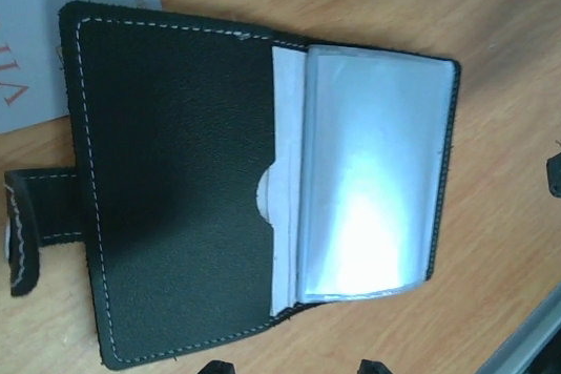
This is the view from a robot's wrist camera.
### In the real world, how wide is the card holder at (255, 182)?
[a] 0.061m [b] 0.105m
[b]

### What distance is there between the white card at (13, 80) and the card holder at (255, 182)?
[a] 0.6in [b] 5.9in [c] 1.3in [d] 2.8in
[d]

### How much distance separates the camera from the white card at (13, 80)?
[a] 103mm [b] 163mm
[a]

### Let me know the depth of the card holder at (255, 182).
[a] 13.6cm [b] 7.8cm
[a]

